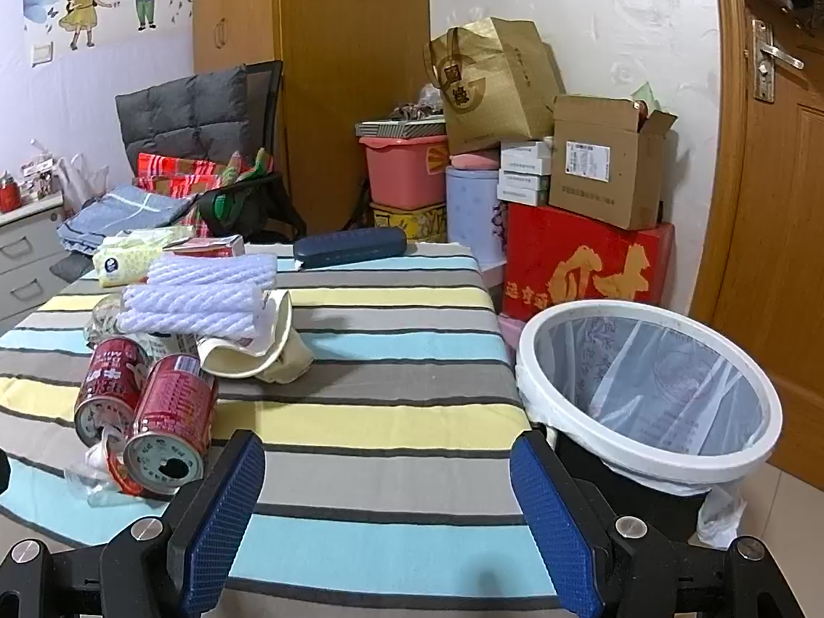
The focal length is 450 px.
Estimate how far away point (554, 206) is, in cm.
96.1
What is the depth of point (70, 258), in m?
0.824
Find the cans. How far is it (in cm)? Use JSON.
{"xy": [173, 418], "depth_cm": 22.0}
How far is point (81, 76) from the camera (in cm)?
120.9
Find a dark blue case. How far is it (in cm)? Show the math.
Location: (350, 247)
Endpoints: (293, 255), (406, 238)
Apparent size = sqrt((406 - 293)**2 + (255 - 238)**2) = 114 px
True size ~ 14.5 cm
Depth = focal length * true size / apparent size = 450 * 14.5 / 114 = 57.2 cm
